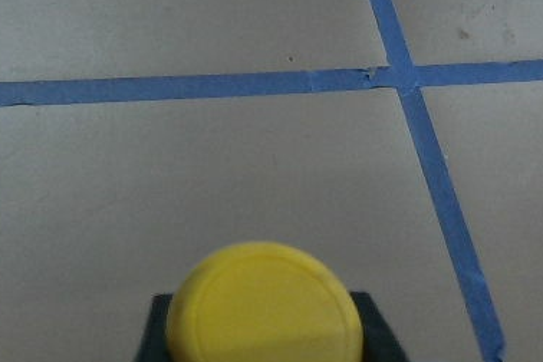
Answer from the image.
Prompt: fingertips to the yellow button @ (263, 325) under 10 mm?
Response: No

